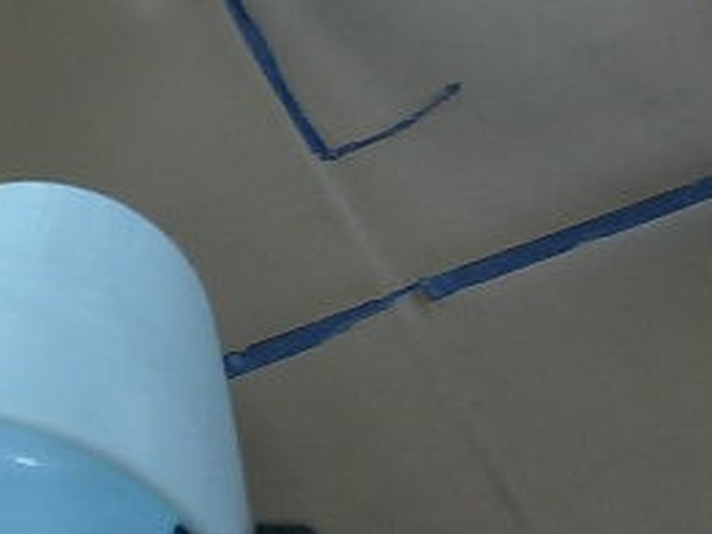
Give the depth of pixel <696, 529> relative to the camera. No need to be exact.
50 centimeters

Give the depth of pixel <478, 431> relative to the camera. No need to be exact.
50 centimeters

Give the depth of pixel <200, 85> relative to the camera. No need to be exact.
56 centimeters

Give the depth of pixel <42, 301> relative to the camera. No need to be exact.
17 centimeters

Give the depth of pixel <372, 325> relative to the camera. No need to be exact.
51 centimeters

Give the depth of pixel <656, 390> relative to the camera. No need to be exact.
53 centimeters

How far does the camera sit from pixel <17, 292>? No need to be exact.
17 centimeters

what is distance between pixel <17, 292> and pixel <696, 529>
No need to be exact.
38 centimeters

